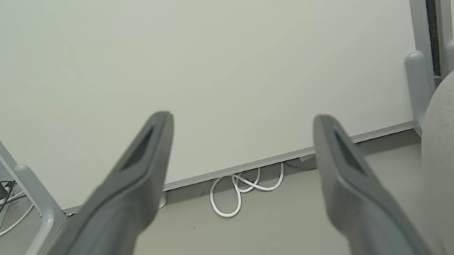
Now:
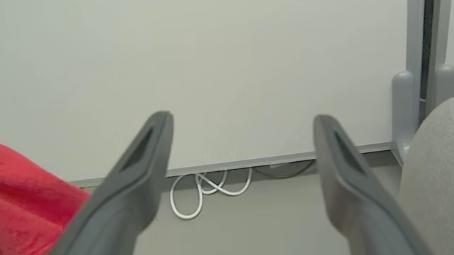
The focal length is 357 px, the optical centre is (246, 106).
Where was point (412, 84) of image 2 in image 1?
[425, 63]
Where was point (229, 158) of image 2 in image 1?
[259, 157]
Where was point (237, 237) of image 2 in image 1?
[277, 228]
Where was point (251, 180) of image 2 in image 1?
[283, 174]
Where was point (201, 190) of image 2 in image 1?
[238, 189]
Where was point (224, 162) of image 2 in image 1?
[255, 160]
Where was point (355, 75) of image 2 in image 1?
[368, 62]
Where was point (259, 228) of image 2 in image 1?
[297, 217]
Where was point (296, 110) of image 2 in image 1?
[317, 102]
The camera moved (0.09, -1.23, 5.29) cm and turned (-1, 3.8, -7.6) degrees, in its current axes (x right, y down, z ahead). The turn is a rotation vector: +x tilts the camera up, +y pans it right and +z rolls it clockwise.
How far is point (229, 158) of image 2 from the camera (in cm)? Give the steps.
Match in image 1: (259, 157)
Lens distortion: small
With the camera's turn undone = (259, 157) rotated by (1, -3.8, 7.6) degrees = (229, 150)
Parallax in y = 150 - 158 = -8 px, too small to triangulate
Depth ≈ 79.6 cm
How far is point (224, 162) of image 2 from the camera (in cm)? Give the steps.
Match in image 1: (255, 160)
Lens distortion: small
With the camera's turn undone = (255, 160) rotated by (1, -3.8, 7.6) degrees = (225, 153)
Parallax in y = 153 - 162 = -9 px, too small to triangulate
Depth ≈ 80.1 cm
